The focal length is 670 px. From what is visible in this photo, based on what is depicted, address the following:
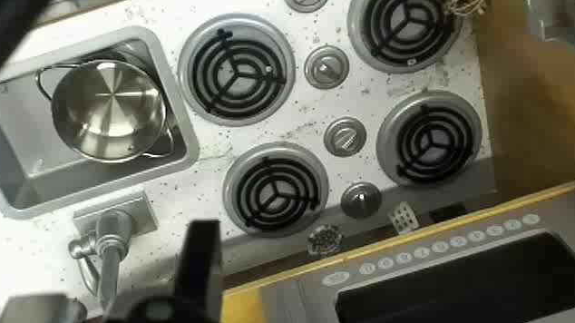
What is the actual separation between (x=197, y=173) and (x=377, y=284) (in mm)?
318

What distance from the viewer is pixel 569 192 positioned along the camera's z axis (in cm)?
58.5

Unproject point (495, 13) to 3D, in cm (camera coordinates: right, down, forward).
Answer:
(21.6, -15.4, 69.1)

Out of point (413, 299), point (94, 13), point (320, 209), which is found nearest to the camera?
point (413, 299)

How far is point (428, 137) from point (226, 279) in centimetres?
31.7

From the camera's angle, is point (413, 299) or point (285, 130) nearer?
point (413, 299)

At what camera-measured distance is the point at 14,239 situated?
32.12 inches

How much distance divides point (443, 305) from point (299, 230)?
13.52 inches

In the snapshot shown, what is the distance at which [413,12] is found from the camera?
73.5 cm

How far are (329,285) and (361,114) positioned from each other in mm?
281

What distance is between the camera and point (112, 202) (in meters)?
0.809

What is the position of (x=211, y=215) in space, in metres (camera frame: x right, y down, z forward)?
(-0.095, 0.067, 0.831)

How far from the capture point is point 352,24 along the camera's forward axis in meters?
0.741

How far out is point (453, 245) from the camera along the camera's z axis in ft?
1.875

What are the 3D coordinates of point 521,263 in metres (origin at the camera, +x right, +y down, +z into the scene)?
(0.189, 0.083, 0.537)

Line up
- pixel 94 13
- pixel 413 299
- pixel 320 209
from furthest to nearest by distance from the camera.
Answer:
pixel 320 209 → pixel 94 13 → pixel 413 299

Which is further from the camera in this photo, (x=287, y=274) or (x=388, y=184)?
(x=388, y=184)

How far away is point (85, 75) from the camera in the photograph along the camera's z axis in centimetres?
75.5

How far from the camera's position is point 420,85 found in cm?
78.7

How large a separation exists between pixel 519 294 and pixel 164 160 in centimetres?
44.1

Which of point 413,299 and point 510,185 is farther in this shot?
point 510,185

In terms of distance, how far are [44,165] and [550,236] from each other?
585mm

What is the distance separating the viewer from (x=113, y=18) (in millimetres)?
704
